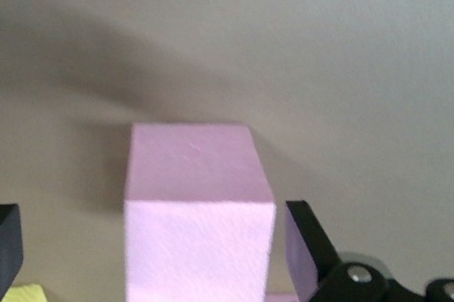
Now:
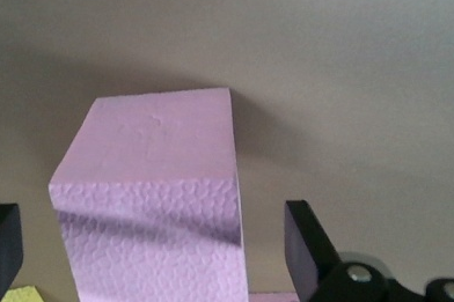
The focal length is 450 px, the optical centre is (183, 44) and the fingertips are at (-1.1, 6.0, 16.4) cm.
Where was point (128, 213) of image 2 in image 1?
[189, 226]
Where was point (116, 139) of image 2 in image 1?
[168, 164]
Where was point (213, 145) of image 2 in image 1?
[249, 175]
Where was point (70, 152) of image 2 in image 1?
[132, 173]
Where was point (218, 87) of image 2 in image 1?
[237, 122]
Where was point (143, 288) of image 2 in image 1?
[183, 287]
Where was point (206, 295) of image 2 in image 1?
[232, 293]
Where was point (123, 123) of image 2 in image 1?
[168, 150]
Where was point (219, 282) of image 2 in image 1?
[245, 283]
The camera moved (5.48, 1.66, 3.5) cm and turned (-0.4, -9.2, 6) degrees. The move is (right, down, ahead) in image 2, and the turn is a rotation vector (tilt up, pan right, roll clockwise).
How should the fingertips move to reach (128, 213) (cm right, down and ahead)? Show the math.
Same point in image 1: (189, 226)
Lens distortion: small
With the camera's turn undone = (189, 226) rotated by (0.4, 9.2, -6) degrees = (281, 220)
Parallax in x = 281 - 128 = 153 px
Pixels from centre = 281 - 183 = 98 px
Depth = (focal length * move right - pixels from centre * move ahead) / parallax = (450 * 5.48 - 98 * 3.5) / 153 = (2466 - 343) / 153 = 2123 / 153 = 13.9 cm
Right of the camera = (x - centre x) * depth / focal length = (128 - 183) * 13.9 / 450 = -1.7 cm
Down from the camera = (y - centre y) * depth / focal length = (213 - 44) * 13.9 / 450 = 5.2 cm
Offset = (right, down, depth) - fingertips = (-1.7, 5.2, 13.9) - (-1.1, 6.0, 16.4) = (-0.6, -0.8, -2.5) cm
Between the fingers? yes
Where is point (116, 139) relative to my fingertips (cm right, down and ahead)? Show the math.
Same point in image 1: (168, 164)
Lens distortion: small
With the camera's turn undone = (168, 164) rotated by (0.4, 9.2, -6) degrees = (253, 159)
Parallax in x = 253 - 116 = 137 px
Pixels from centre = 253 - 183 = 70 px
Depth = (focal length * move right - pixels from centre * move ahead) / parallax = (450 * 5.48 - 70 * 3.5) / 137 = (2466 - 245) / 137 = 2221 / 137 = 16.2 cm
Right of the camera = (x - centre x) * depth / focal length = (116 - 183) * 16.2 / 450 = -2.4 cm
Down from the camera = (y - centre y) * depth / focal length = (139 - 44) * 16.2 / 450 = 3.4 cm
Offset = (right, down, depth) - fingertips = (-2.4, 3.4, 16.2) - (-1.1, 6.0, 16.4) = (-1.3, -2.6, -0.2) cm
Between the fingers? no
